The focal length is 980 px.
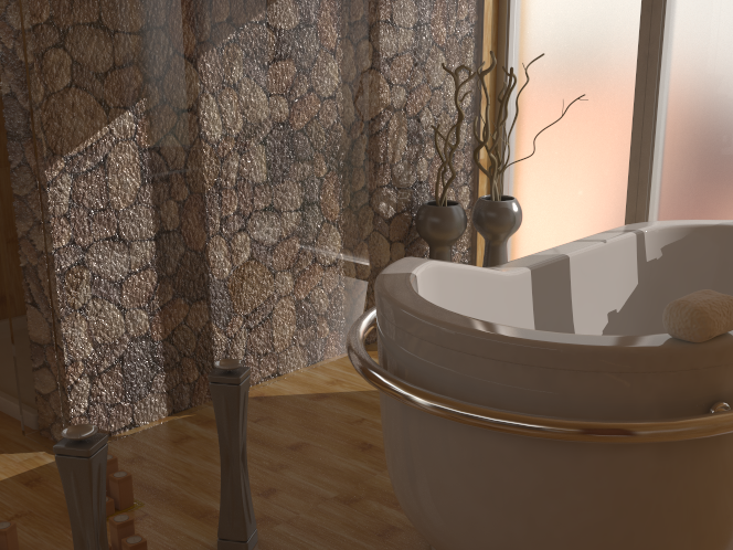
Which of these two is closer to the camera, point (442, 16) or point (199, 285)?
point (199, 285)

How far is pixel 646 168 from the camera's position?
3724mm

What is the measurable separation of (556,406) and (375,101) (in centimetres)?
206

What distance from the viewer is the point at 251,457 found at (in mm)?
2861

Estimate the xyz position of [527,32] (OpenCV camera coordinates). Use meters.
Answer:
(0.66, -0.99, 4.02)

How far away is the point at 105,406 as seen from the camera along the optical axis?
9.63 ft

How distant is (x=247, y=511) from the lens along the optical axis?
2337mm

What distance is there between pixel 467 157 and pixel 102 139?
173 centimetres

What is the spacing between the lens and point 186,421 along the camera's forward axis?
312 centimetres

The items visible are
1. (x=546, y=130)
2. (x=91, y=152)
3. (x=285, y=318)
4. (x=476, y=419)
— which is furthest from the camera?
(x=546, y=130)

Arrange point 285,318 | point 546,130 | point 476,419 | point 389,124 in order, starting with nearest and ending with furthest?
point 476,419
point 285,318
point 389,124
point 546,130

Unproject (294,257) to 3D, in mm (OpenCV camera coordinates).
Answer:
(-251, -59, 3414)

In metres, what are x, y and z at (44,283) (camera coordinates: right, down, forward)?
(-0.89, 0.02, 2.74)

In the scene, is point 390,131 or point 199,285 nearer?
point 199,285

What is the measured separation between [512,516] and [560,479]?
13 cm

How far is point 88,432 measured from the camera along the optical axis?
6.27ft

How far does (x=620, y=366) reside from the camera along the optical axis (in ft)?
5.59

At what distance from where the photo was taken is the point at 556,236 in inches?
162

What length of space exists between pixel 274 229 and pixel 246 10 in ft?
2.33

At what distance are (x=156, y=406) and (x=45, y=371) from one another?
1.24 ft

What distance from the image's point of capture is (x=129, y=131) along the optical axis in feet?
9.31

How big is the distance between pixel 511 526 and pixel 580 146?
2389 mm

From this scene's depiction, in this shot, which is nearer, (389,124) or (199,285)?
(199,285)
